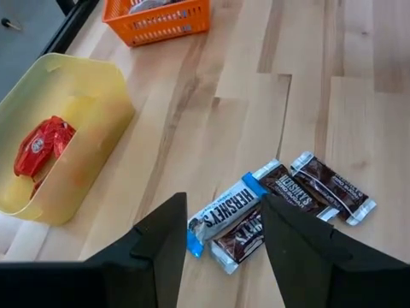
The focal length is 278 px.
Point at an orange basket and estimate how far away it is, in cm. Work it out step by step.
Pixel: (159, 17)
Opposite edges: (106, 23), (210, 23)
Size in pixels = 210 - 106 = 104 px
Physical size ≈ 14.2 cm
Distance from the camera = focal length × physical size / size in pixels = 278 × 14.2 / 104 = 38.0 cm
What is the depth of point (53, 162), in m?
0.337
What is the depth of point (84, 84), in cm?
36.2
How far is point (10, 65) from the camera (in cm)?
197.6
